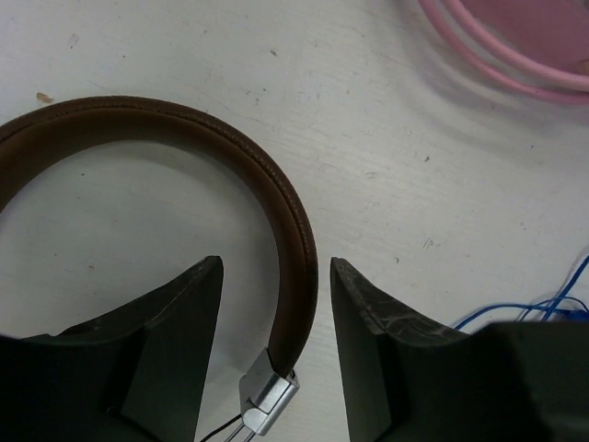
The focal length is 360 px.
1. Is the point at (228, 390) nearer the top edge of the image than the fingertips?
no
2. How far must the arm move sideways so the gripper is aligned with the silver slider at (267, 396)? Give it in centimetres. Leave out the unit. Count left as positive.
+0.3
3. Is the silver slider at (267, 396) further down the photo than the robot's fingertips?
yes
